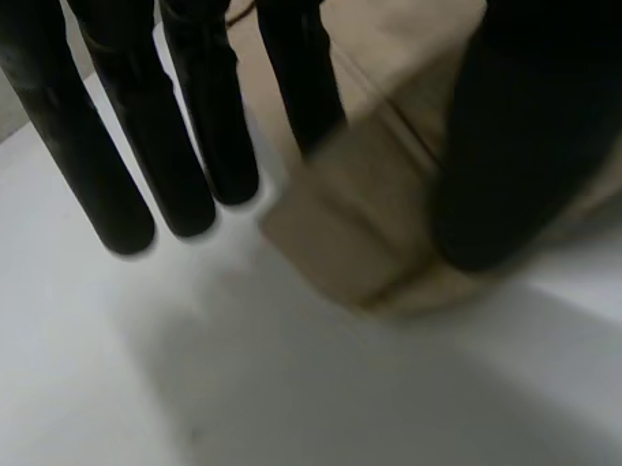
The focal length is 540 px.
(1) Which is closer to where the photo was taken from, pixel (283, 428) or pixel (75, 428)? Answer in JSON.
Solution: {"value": "pixel (283, 428)"}
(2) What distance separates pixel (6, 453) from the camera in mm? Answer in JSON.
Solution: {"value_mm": 165}
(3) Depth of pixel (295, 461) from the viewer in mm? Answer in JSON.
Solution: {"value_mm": 124}
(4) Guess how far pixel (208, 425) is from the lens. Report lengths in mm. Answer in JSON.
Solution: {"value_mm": 140}
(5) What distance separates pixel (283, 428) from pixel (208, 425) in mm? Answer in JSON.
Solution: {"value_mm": 23}
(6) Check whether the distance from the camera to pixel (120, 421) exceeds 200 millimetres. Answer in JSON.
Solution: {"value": false}
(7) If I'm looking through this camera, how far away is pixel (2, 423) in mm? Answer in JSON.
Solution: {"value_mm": 177}
